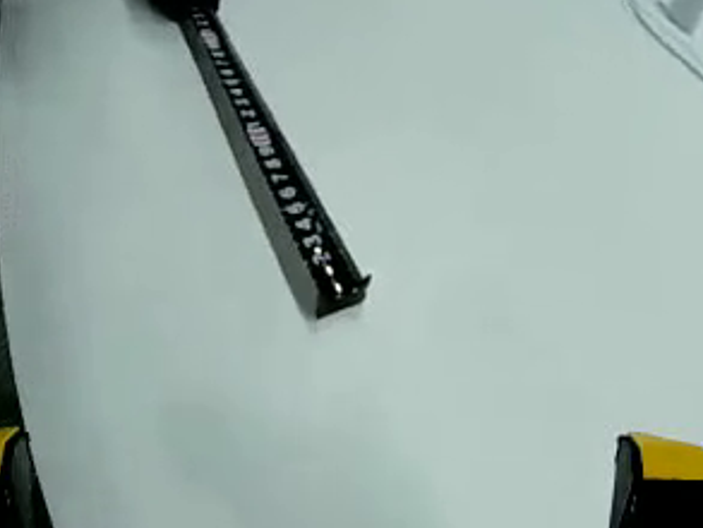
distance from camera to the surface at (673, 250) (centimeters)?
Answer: 27.4
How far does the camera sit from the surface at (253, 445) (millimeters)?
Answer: 203
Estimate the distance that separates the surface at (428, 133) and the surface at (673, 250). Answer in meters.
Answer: 0.174
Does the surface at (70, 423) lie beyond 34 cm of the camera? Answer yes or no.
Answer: No.
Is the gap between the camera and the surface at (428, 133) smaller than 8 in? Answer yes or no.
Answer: No.
